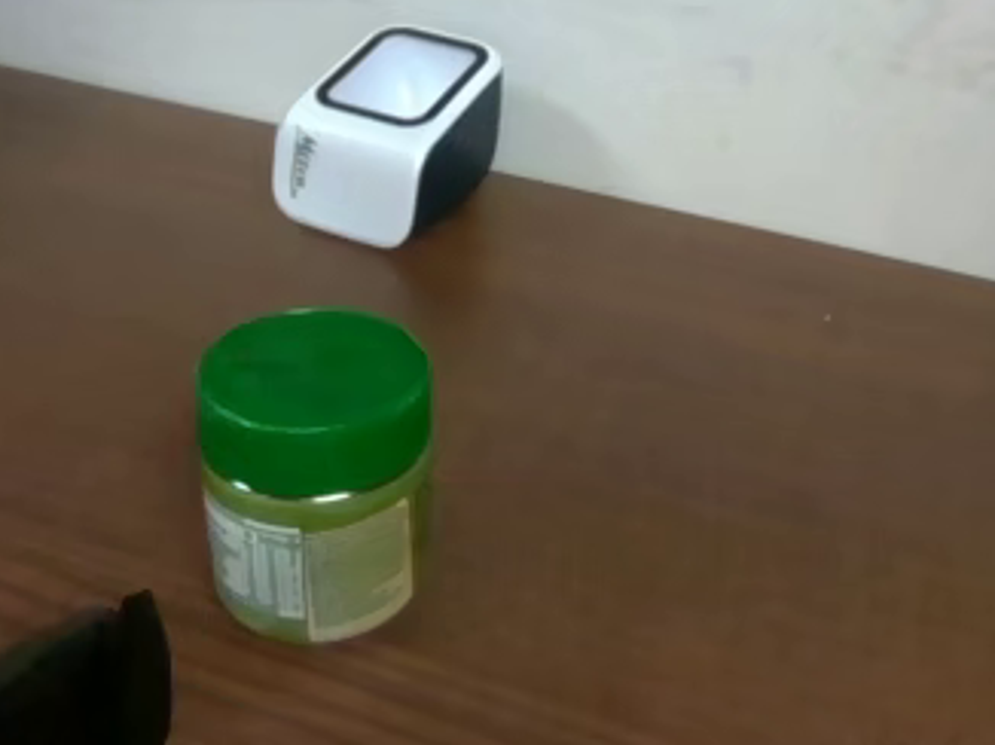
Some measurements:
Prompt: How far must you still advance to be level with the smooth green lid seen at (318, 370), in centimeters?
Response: around 17.8 cm

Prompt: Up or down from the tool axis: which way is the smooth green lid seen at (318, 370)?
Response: down

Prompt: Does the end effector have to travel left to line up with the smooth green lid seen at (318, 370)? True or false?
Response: true

